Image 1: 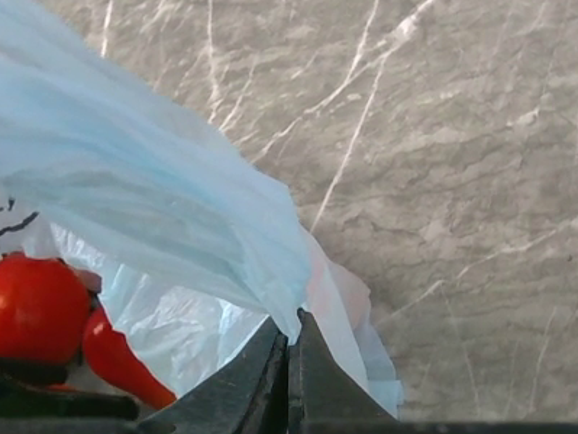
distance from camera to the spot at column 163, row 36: 46.9 cm
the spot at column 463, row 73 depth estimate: 33.1 cm
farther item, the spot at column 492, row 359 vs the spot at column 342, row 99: The spot at column 342, row 99
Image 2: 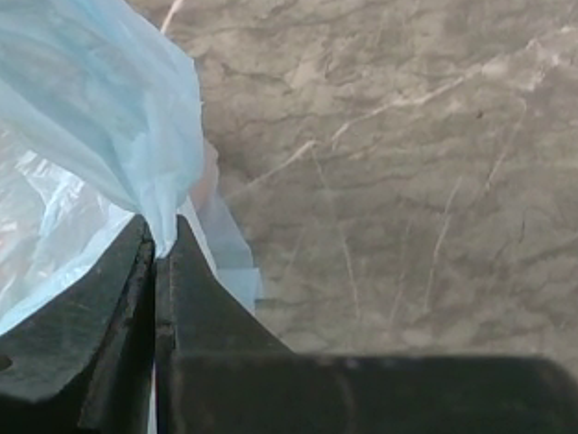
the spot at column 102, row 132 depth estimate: 14.8 cm
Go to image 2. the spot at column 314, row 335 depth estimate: 27.2 cm
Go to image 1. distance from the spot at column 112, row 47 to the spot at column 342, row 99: 23.5 cm
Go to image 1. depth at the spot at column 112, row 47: 49.4 cm
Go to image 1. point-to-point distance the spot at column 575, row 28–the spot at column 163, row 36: 30.5 cm
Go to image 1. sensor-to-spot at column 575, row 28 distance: 31.0 cm
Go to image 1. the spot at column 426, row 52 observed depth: 34.8 cm
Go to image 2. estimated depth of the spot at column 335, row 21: 29.5 cm
